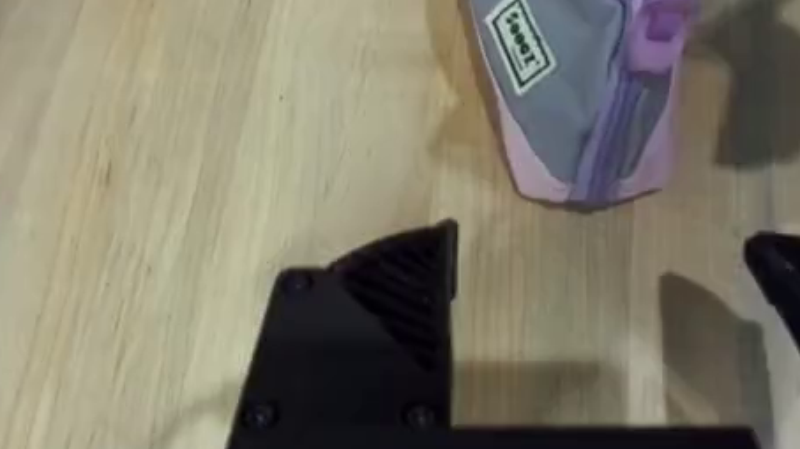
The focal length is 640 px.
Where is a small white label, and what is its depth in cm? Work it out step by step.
Pixel: (516, 38)
Edge pixels: (498, 50), (540, 31)
Apparent size = √((540 - 498)² + (50 - 31)²) = 46 px
True size ≈ 1.9 cm
Depth = focal length × true size / apparent size = 640 × 1.9 / 46 = 26.4 cm
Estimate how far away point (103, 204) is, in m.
0.286
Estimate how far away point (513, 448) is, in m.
0.098
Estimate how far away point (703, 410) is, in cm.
26.7
